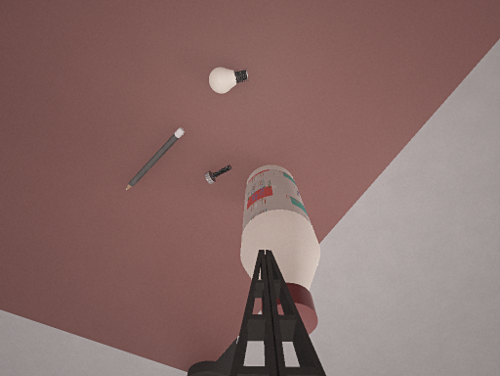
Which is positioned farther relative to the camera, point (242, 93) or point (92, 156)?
point (92, 156)

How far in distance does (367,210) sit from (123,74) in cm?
126.0

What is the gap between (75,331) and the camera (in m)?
0.40

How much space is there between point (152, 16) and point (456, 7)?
0.880 feet

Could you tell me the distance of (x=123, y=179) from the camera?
27.9cm

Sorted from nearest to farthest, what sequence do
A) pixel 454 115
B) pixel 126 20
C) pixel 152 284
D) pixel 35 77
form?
pixel 126 20
pixel 35 77
pixel 152 284
pixel 454 115

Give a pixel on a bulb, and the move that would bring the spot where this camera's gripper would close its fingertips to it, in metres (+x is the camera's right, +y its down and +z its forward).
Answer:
[225, 78], offset (-0.030, -0.134, 0.088)

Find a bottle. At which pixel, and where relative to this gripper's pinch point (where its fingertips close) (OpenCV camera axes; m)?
[281,234], offset (0.013, -0.004, 0.031)

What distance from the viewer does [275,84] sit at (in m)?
0.23

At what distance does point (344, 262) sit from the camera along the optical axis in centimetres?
137.4

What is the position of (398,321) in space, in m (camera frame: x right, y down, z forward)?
(1.011, 0.905, 1.580)

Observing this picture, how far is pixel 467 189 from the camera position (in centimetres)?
116.2

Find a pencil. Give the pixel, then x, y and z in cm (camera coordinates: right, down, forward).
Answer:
(156,156), at (-10.4, -3.4, 25.9)

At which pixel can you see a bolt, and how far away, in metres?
[213, 175], 0.264 metres

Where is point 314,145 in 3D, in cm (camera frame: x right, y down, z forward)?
(7.1, -4.7, 25.7)

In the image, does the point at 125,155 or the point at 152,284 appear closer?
the point at 125,155

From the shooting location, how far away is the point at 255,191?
8.58 inches

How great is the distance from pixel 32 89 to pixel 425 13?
382mm

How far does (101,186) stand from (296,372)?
29.5 centimetres

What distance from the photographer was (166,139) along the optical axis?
25.7cm

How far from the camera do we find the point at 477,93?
0.98 metres
